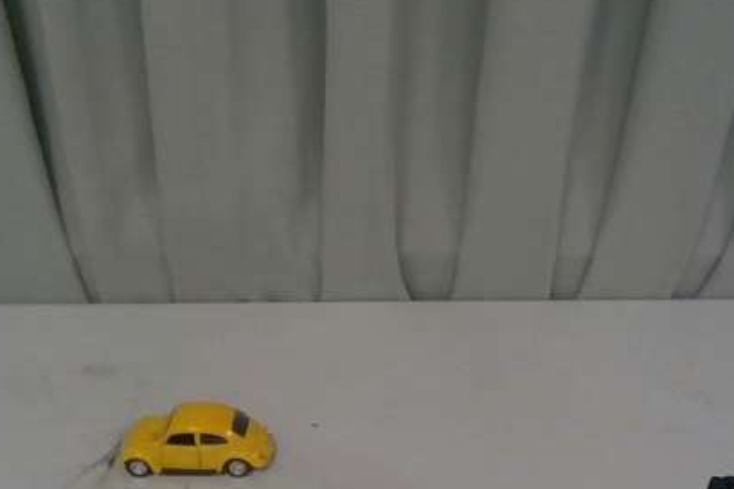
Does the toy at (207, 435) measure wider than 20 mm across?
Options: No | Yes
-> Yes
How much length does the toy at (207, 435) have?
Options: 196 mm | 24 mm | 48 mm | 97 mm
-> 97 mm
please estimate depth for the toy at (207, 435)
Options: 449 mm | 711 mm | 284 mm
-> 449 mm
